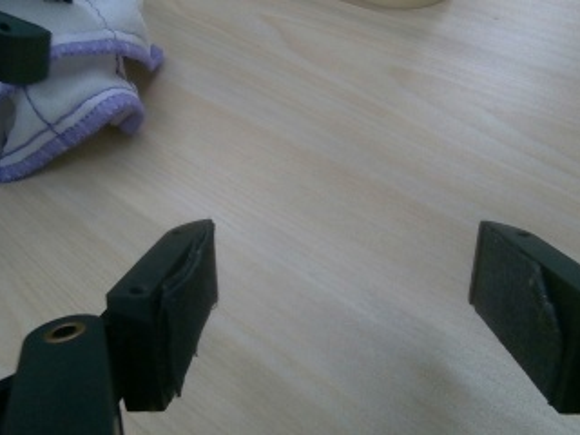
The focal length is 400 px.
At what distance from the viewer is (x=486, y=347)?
4.82 inches

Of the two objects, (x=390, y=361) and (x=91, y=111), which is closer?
(x=390, y=361)

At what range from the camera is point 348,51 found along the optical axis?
0.202 metres

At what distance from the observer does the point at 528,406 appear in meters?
0.112

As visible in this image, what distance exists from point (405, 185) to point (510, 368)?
0.074 m

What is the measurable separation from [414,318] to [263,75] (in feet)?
0.458

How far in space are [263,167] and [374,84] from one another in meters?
0.069

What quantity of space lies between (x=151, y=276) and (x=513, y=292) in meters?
0.072

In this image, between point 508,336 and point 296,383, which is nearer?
point 508,336

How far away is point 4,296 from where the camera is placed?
0.157m

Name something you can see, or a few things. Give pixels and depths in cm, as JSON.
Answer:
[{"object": "cloth", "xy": [33, 100], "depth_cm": 16.6}]

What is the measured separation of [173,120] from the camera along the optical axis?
0.194 metres

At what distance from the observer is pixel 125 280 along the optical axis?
0.231ft

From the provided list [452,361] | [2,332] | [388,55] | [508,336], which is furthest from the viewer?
[388,55]

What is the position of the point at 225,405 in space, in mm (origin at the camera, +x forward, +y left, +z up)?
(125, 20, -59)

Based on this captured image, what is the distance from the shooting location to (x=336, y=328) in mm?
133

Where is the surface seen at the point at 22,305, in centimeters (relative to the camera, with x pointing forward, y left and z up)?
(15.4, 10.2, -3.4)

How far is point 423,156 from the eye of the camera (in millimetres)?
163
